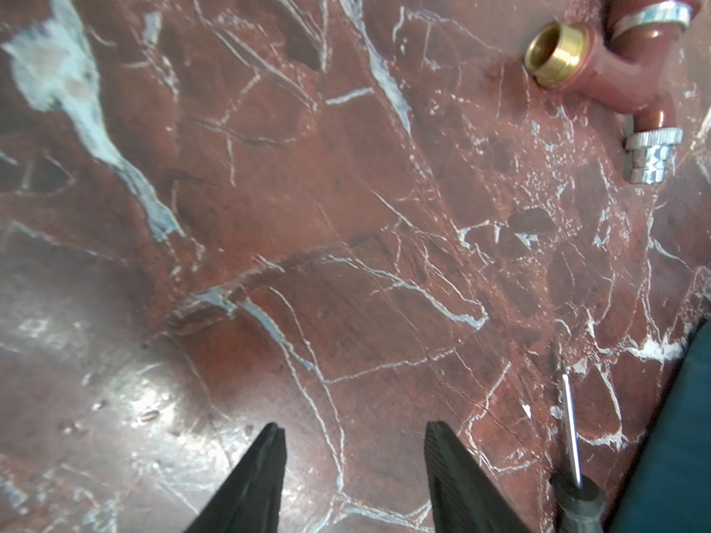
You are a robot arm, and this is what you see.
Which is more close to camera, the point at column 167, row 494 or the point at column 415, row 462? point at column 167, row 494
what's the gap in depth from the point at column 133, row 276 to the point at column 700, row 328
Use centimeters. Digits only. 14
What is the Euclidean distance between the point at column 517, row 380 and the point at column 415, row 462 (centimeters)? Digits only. 7
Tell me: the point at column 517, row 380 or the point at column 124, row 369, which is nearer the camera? point at column 124, row 369
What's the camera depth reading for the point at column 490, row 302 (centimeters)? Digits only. 16
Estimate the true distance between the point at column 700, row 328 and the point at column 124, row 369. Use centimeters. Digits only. 38
